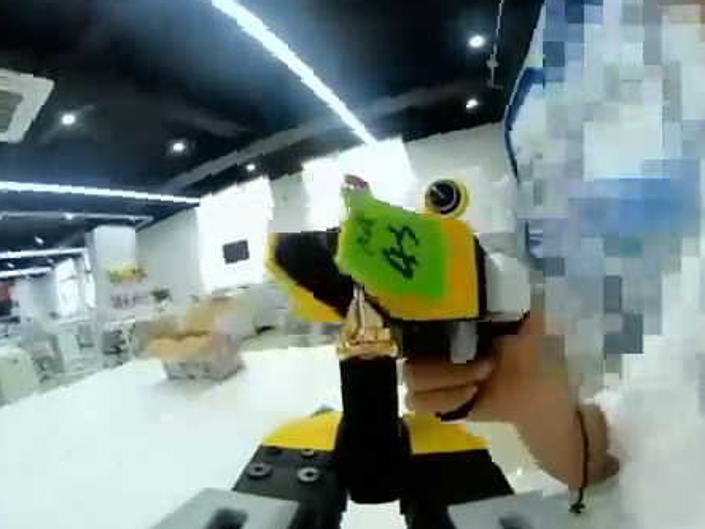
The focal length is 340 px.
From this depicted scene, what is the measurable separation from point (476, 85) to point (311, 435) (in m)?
4.634

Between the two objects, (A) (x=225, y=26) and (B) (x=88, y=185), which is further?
(B) (x=88, y=185)

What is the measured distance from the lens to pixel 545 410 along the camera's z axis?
0.638 ft

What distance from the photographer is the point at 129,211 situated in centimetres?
519.6

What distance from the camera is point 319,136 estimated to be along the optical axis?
183.41 inches

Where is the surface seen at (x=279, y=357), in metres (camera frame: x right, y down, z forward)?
(-0.220, 0.278, 0.961)

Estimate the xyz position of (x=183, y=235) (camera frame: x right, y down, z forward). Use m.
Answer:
(-3.168, -0.523, 5.710)

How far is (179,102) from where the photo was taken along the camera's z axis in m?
2.877

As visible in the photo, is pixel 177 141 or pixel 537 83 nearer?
pixel 537 83

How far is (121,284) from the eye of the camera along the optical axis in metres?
3.899

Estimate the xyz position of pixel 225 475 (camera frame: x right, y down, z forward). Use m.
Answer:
(-0.181, 0.293, 0.376)

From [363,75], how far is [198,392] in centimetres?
353.2

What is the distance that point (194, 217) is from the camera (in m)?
5.684

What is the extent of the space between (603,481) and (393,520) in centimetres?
21.1

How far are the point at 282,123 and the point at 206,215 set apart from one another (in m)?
2.493

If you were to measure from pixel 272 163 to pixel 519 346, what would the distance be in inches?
215.35

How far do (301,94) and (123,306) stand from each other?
3.589 meters

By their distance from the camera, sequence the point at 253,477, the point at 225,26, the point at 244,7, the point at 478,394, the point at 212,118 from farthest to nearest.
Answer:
the point at 212,118
the point at 225,26
the point at 244,7
the point at 478,394
the point at 253,477

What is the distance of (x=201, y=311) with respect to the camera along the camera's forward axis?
990 mm

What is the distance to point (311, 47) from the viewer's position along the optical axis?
2.607 m

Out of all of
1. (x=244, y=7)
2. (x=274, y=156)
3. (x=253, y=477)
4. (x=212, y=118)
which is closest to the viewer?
(x=253, y=477)

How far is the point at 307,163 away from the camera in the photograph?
5.256 m

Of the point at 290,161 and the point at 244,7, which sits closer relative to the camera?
the point at 244,7
